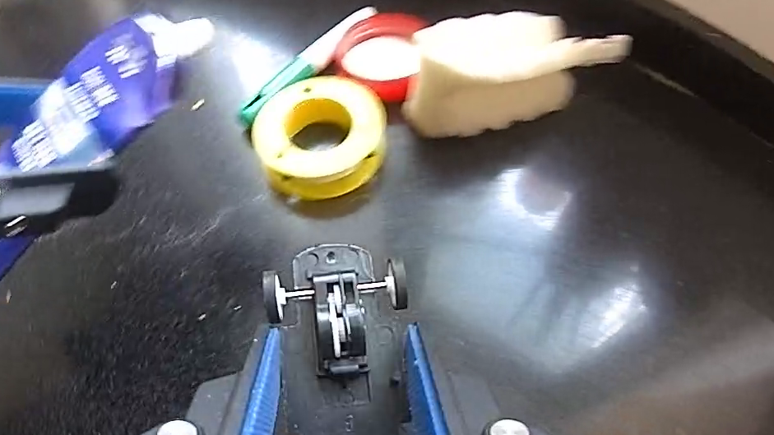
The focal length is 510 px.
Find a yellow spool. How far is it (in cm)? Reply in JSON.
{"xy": [302, 173], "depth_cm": 21.1}
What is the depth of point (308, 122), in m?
0.242
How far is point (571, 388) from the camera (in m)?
0.173
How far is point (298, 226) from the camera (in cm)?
21.7
